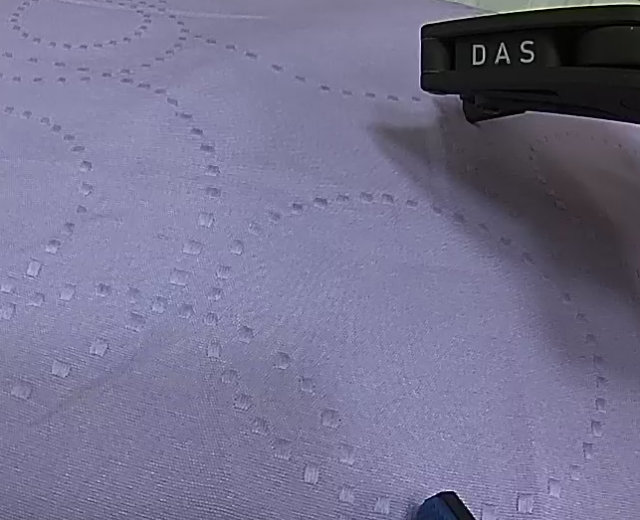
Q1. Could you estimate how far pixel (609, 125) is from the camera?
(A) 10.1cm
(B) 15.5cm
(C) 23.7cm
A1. (C)

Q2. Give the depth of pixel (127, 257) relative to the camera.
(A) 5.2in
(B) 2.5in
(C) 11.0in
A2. (A)

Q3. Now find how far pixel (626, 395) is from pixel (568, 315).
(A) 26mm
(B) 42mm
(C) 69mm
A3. (A)

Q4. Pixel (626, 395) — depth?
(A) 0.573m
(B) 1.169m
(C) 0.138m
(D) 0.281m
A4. (C)

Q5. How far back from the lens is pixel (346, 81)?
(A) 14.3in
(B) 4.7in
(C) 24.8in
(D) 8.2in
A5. (D)

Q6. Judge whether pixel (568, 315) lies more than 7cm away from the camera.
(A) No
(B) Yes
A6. (B)

